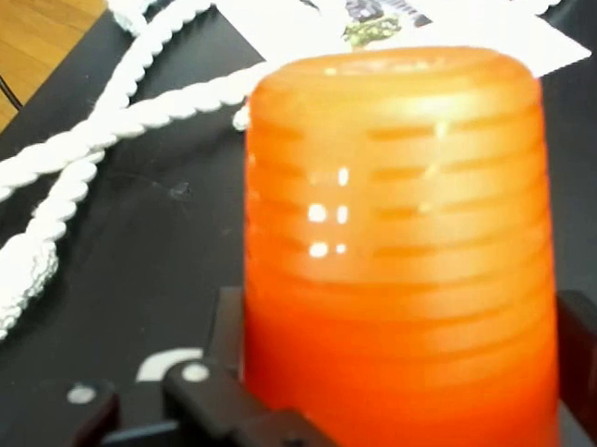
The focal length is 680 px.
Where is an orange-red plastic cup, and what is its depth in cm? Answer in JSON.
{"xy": [399, 300], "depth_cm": 12.8}
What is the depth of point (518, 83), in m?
0.13
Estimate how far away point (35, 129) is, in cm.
31.1
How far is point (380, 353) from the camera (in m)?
0.13
